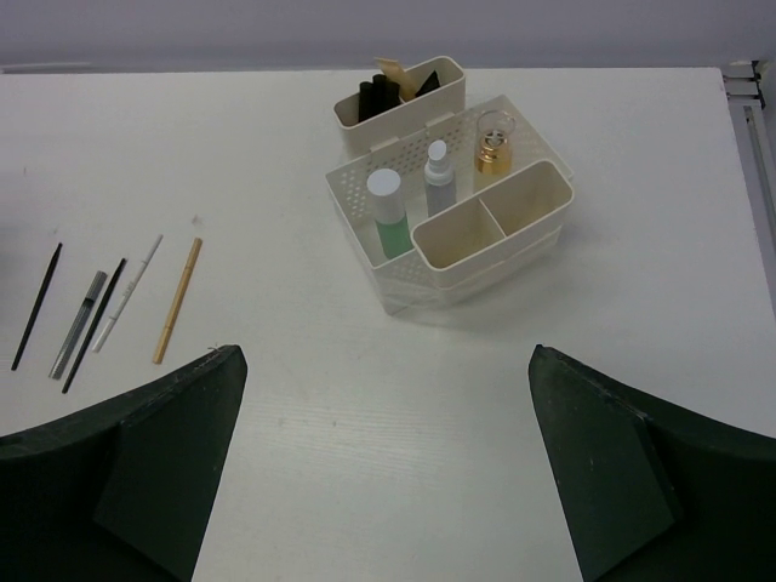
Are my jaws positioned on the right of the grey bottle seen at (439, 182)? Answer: no
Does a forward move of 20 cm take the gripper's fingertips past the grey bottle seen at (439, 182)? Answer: no
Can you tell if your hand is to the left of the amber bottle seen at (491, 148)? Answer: yes
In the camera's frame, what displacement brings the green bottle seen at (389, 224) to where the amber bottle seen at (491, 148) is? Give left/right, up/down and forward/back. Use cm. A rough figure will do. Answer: right by 9 cm, then up by 7 cm, then back by 1 cm
